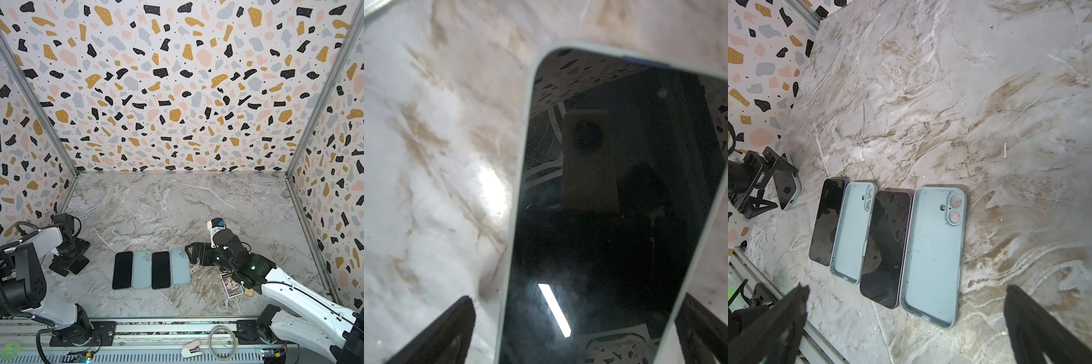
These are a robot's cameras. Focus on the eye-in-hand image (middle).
What's the gripper-frame vertical offset between the gripper's line and the black phone at (616, 188)?
Answer:
Up: 2.1 inches
What's the gripper-frame vertical offset between the gripper's line and the pale blue phone case at (519, 176)?
Answer:
Up: 2.1 inches
If the end effector travels 1 inch straight along where it's pointed, does it stop short of the black phone at (616, 188)? Return a boolean.
Answer:
False
need to line the fingers up with the pale blue phone case at (519, 176), which way, left or right?
Answer:
Left
How far do the fingertips need to slide left or right to match up with the black phone at (616, 188)?
Answer:
Right: 0.7 inches
